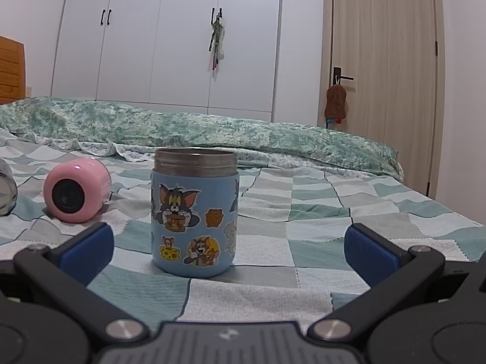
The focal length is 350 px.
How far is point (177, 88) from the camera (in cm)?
241.1
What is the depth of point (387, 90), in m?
2.243
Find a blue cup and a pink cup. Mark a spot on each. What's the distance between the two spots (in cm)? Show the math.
Blue cup: at (195, 210), depth ≈ 29.2 cm
Pink cup: at (77, 196), depth ≈ 41.3 cm
Offset in the image plane ≈ 16.4 cm
Depth offset = 41.3 - 29.2 = 12.1 cm
Distance = sqrt(offset in the image plane^2 + depth offset^2) = sqrt(16.4^2 + 12.1^2) = 20.4 cm
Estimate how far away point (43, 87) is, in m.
2.431
